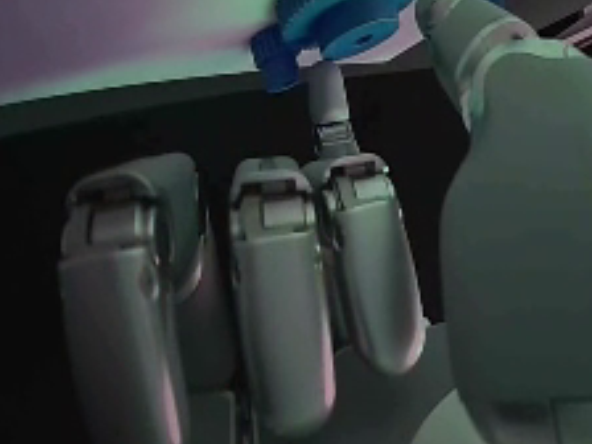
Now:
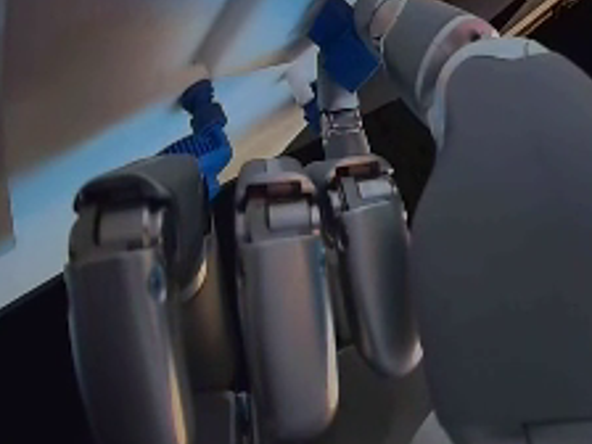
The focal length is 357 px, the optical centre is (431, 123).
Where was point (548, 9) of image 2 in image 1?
out of view
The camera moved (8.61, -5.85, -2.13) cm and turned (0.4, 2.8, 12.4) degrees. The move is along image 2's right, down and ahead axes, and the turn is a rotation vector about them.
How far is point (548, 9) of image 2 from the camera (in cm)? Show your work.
In image 1: out of view, so can't triangulate
Estimated depth ≈ 143.7 cm
